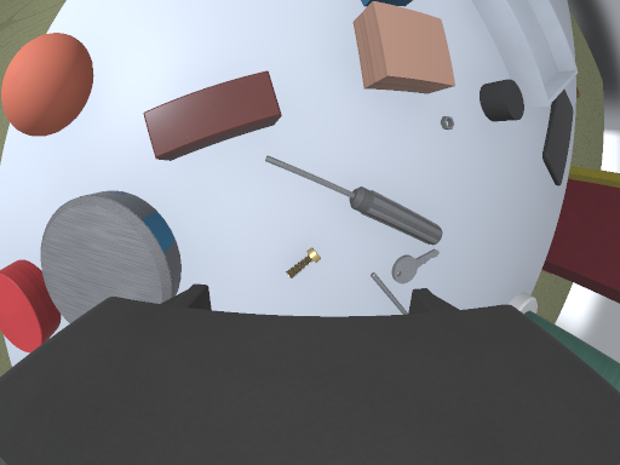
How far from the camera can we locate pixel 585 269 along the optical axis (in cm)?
79.2

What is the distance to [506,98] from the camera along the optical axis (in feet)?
0.485

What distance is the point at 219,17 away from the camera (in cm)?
11.2

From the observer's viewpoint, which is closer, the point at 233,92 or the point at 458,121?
the point at 233,92

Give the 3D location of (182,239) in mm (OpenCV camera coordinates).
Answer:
(-74, 4, 139)

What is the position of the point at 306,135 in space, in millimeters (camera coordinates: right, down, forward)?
(-2, -56, 145)

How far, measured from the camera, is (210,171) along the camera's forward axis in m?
0.135

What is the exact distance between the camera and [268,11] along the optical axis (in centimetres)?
11.8

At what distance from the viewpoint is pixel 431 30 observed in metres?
0.118

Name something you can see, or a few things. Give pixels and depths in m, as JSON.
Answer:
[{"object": "nut", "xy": [445, 122], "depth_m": 0.161}, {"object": "bolt", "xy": [303, 262], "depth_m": 0.156}, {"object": "screwdriver", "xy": [377, 207], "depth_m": 0.151}, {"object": "block", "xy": [212, 115], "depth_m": 0.102}, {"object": "key", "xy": [411, 265], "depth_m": 0.183}, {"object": "can", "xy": [108, 253], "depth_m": 0.097}]

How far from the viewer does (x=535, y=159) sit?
0.691 ft

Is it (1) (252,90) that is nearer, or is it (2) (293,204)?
(1) (252,90)

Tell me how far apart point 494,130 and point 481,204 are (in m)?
0.071

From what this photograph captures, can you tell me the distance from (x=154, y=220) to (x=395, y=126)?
155 millimetres

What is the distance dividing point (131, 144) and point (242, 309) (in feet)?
0.399

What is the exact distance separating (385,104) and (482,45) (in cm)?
14.3

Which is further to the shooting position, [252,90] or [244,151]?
[244,151]

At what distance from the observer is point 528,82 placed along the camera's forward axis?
0.161 m
